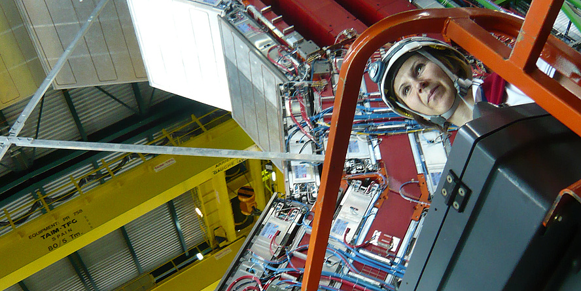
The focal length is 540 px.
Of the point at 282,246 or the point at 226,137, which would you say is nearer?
the point at 282,246

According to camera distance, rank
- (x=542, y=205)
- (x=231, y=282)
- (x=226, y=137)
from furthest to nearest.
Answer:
(x=226, y=137) > (x=231, y=282) > (x=542, y=205)

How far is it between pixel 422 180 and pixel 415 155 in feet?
1.31

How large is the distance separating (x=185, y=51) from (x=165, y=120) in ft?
19.3

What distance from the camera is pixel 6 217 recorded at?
43.4 ft

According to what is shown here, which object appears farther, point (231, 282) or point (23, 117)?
point (23, 117)

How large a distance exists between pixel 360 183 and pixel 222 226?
35.3 ft

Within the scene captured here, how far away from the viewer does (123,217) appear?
12.4 m

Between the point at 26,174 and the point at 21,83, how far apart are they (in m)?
3.50

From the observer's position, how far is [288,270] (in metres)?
5.63

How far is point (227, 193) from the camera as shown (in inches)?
585

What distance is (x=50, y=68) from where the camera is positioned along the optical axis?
1052 centimetres

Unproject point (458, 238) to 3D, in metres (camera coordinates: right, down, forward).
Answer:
(0.80, 0.44, 2.60)

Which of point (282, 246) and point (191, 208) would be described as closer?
point (282, 246)

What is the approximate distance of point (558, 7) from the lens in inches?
76.0

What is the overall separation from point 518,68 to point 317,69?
526 centimetres

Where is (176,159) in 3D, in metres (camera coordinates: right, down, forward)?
(-2.69, 0.33, 12.82)

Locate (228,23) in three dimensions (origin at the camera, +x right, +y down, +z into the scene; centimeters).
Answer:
(-89, -174, 779)

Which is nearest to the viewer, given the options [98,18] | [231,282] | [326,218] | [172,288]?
[326,218]

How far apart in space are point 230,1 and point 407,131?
3.43m

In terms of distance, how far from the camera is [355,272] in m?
5.44

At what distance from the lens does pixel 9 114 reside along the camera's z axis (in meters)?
12.6

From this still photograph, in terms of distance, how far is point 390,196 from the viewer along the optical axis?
19.7ft
